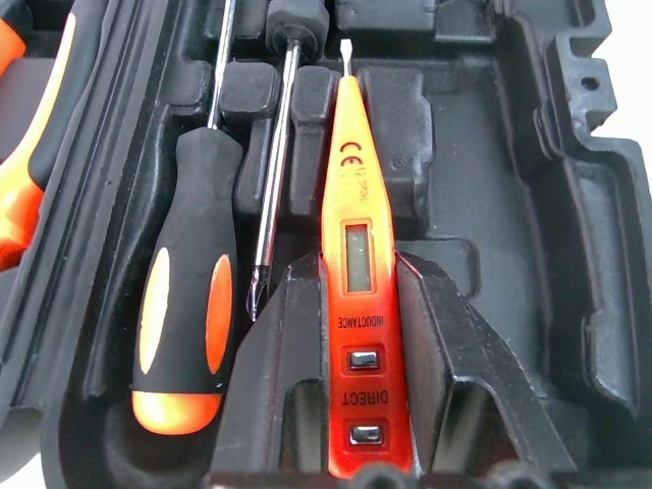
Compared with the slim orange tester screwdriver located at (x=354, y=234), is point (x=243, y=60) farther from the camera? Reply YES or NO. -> YES
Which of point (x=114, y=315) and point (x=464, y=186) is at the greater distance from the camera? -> point (x=464, y=186)
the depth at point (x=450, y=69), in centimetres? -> 14.2
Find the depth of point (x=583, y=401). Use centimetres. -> 10.1
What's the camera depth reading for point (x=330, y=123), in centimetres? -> 11.9
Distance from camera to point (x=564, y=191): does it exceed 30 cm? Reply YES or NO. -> NO
